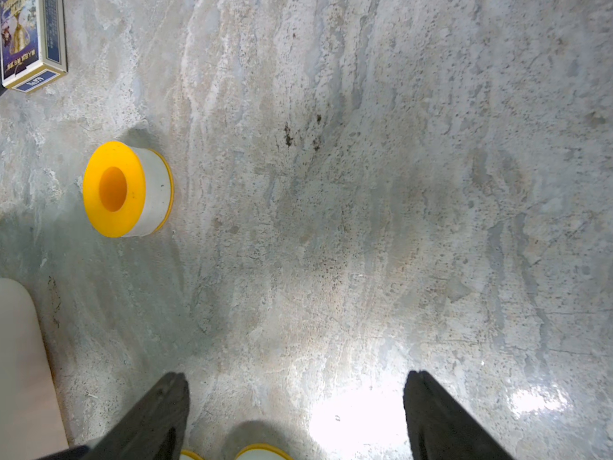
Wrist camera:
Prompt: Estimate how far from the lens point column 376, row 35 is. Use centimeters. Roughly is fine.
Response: Roughly 14 cm from the viewpoint.

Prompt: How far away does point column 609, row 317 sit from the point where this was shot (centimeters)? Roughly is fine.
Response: Roughly 12 cm from the viewpoint.

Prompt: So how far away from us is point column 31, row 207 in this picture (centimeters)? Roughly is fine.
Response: I'd estimate 25 cm.

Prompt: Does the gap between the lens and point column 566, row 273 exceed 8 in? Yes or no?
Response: No.

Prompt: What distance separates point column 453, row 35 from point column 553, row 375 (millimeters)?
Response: It comes to 136 mm.

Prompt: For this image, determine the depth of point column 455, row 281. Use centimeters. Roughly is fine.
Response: 14 cm, roughly.

